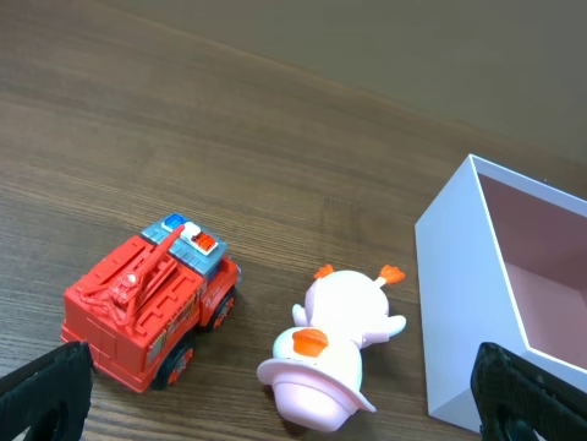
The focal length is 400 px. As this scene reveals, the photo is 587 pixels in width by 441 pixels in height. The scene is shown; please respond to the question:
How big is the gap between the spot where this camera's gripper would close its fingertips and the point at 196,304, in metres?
0.114

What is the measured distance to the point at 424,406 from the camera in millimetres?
263

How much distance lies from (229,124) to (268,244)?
16.5 cm

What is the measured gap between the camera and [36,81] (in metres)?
0.365

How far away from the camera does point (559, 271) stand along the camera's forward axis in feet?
1.301

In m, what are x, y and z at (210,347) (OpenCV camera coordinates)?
(-0.051, 0.078, 0.242)

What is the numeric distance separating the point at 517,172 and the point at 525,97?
0.123 m

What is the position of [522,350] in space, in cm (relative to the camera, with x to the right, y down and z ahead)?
(11.4, 6.5, 19.8)

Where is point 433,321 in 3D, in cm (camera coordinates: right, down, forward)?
(10.3, 7.4, 29.4)

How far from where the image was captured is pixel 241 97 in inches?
18.42

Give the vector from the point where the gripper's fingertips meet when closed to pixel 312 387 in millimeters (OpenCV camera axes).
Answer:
(13, 50, 104)

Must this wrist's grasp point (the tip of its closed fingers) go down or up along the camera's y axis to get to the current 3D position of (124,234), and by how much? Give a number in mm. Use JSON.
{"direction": "up", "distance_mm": 24}

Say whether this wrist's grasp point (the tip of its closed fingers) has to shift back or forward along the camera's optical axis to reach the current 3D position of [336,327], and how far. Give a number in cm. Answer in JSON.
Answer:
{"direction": "forward", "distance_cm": 13.6}

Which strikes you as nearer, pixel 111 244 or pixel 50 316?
pixel 50 316

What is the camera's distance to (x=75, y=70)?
0.398m

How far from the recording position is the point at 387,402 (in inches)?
10.03

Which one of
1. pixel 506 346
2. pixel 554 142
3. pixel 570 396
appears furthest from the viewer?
pixel 554 142

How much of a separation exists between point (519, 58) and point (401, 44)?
0.169m

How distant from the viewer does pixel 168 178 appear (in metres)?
0.333

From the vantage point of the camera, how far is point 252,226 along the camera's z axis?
0.326 meters

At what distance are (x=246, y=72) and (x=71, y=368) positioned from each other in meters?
0.485

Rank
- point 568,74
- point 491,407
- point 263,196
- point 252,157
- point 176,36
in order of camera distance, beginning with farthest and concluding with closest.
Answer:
1. point 568,74
2. point 176,36
3. point 252,157
4. point 263,196
5. point 491,407

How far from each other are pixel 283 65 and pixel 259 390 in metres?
0.467

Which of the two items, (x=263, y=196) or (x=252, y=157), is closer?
(x=263, y=196)

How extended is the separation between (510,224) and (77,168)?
15.00 inches

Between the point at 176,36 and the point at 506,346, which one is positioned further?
the point at 176,36

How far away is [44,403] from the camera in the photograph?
7.6cm
